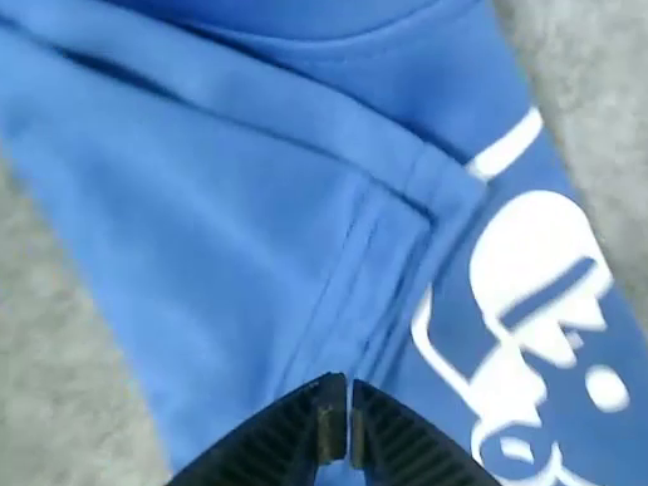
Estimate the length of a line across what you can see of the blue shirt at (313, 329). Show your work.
Real size ≈ 14.1 cm
Edges: (154, 412), (577, 193)
Size in the image = √((577 − 154)² + (412 − 193)²) = 476 px
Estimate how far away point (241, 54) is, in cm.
13.5
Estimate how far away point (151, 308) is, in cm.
16.1
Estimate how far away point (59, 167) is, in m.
0.146
